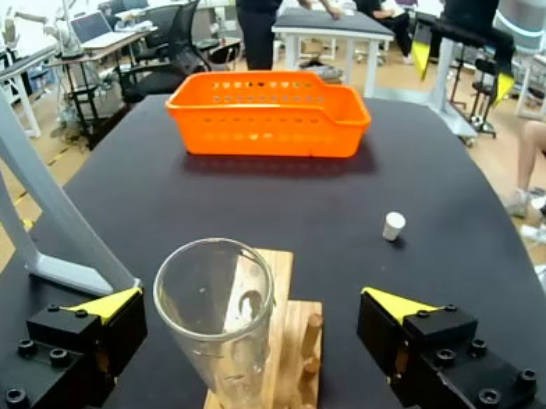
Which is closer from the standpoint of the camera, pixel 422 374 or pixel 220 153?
pixel 422 374

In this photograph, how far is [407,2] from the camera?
3720mm

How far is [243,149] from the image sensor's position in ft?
1.43

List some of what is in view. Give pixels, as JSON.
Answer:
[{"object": "test tube", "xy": [213, 317]}]

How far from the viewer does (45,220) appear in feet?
1.09

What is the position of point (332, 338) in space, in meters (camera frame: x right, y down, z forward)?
(0.053, 0.119, 0.239)

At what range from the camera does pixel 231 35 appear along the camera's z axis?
10.968 ft

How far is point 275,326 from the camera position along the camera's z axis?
6.46 inches

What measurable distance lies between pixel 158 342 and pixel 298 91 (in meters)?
0.45

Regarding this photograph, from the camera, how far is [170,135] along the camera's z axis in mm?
491

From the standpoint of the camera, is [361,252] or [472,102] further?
[472,102]

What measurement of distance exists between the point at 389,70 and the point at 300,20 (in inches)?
88.67

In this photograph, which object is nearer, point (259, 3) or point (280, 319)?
point (280, 319)

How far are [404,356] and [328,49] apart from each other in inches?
170.75

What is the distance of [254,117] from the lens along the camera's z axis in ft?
1.27

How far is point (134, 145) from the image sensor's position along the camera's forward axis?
0.47 metres

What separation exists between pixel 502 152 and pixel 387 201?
2356mm

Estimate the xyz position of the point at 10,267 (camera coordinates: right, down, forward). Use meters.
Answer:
(-0.338, 0.091, 0.266)
